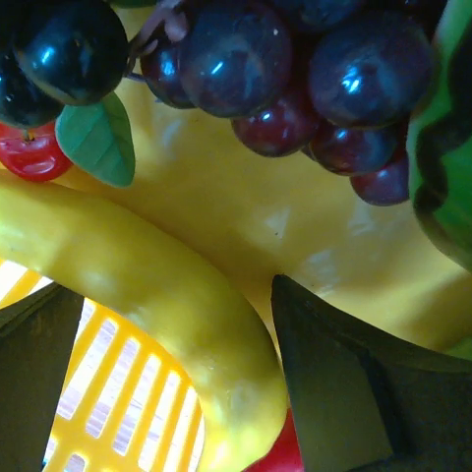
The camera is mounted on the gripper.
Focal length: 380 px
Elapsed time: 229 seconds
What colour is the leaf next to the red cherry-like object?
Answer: Green
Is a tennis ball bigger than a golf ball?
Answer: Yes, a tennis ball is bigger than a golf ball.
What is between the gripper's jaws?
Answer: A yellow banana-shaped object is between the jaws.
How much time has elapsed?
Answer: The elapsed time is 229 seconds.
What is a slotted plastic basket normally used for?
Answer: Holding or carrying things
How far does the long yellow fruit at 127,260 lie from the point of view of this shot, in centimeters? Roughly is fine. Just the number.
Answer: 11
